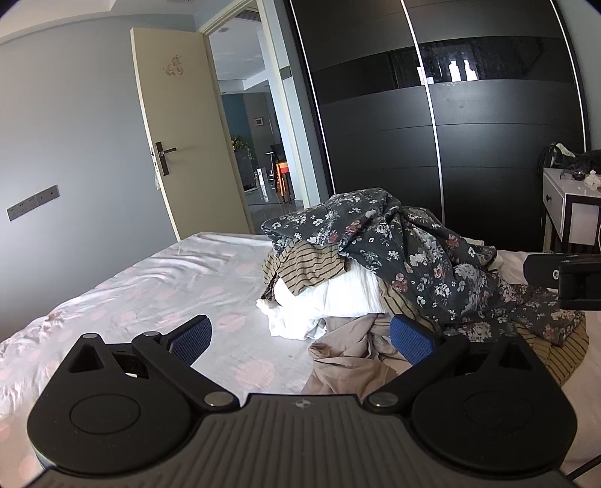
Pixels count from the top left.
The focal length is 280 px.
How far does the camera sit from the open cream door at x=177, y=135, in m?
1.84 m
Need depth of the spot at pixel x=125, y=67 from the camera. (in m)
1.44 m
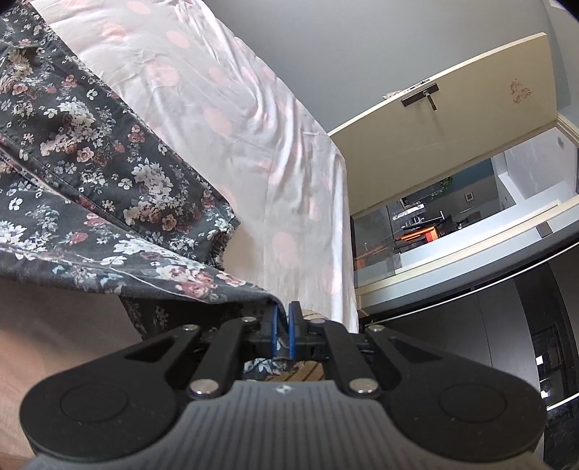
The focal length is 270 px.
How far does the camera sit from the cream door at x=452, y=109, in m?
1.27 m
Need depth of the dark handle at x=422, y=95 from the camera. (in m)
1.24 m
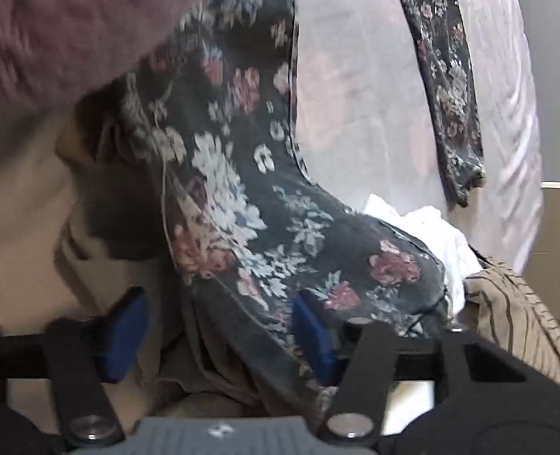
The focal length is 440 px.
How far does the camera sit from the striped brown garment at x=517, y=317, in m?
0.22 m
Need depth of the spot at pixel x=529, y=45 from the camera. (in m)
1.51 m
